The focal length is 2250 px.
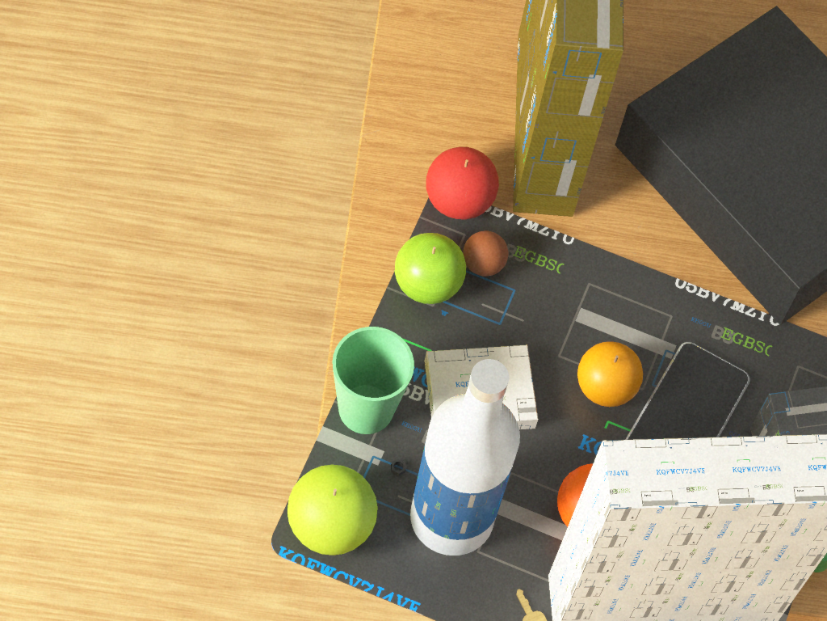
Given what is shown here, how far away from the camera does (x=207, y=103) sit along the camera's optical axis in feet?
10.258

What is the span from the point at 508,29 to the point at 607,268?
0.926 ft

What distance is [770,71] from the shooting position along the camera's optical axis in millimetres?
2172

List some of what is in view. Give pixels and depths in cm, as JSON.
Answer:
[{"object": "bottle", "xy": [466, 464], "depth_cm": 183.4}]

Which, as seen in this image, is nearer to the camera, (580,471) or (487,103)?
(580,471)

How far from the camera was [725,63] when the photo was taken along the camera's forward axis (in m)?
2.172

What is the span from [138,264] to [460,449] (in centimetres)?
126.1

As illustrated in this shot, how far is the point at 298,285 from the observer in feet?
9.885

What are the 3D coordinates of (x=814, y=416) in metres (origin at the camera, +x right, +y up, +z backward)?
(0.358, -0.094, -2.011)

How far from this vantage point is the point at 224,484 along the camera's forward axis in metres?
2.878

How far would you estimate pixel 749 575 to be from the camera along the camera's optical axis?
186.7 centimetres

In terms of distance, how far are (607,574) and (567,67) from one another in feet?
1.432

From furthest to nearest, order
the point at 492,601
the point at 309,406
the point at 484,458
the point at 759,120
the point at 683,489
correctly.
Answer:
the point at 309,406 → the point at 759,120 → the point at 492,601 → the point at 484,458 → the point at 683,489

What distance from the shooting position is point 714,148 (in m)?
2.128

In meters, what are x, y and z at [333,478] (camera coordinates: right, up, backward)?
(-0.069, -0.146, -1.956)

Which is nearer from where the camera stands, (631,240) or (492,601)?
(492,601)

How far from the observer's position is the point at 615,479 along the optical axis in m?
1.717

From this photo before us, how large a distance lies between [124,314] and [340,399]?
40.18 inches
